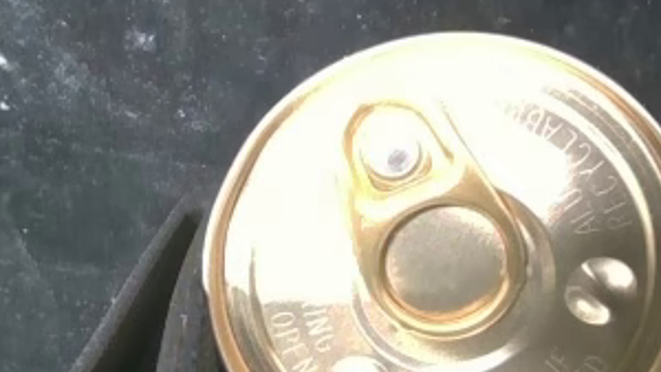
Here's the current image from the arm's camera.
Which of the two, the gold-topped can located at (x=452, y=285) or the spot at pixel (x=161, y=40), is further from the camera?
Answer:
Looks like the spot at pixel (x=161, y=40).
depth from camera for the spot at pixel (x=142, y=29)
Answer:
Maybe 0.123 m.
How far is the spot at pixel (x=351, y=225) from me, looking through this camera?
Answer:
It's 0.097 m away.
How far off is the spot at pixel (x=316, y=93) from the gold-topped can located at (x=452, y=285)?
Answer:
I get 0.032 m.
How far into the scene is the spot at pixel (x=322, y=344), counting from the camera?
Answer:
0.099 m, roughly.
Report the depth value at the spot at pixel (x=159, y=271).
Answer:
It's about 0.111 m away.
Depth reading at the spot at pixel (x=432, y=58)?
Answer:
Depth: 0.093 m.
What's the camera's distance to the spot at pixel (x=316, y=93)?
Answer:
Depth: 0.096 m.
